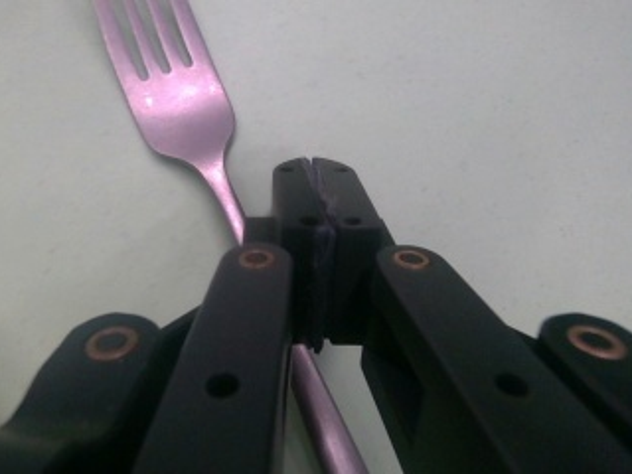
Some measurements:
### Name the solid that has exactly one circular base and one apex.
A cone

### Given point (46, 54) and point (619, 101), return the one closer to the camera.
Point (46, 54).

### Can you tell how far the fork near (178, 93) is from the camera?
10.8 cm.

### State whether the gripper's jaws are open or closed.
They are closed.

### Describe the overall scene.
A black gripper with copper-coloured rings at its joints reaches in from the bottom of the view, its jaws pressed together. Beneath it, a fork with a pinkish metallic sheen lies diagonally on a plain, pale surface, with its tines toward the upper left. The gripper hides part of the fork's handle.

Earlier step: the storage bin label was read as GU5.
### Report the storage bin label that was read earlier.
The storage bin label was read as GU5.

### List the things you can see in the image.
A pinkish metallic fork and a black gripper are in view over a pale surface.

